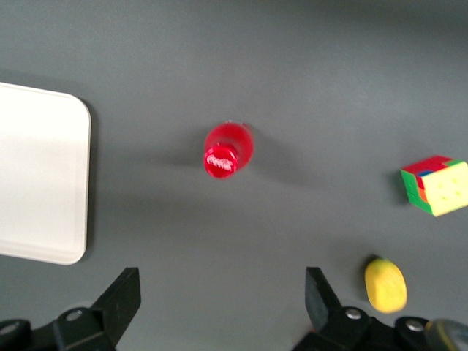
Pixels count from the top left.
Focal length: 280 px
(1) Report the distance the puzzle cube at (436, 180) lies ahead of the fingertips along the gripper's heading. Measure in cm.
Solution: About 21.3 cm.
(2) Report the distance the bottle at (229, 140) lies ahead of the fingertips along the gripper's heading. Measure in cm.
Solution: About 10.7 cm.
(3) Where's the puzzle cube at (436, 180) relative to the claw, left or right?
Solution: Right.
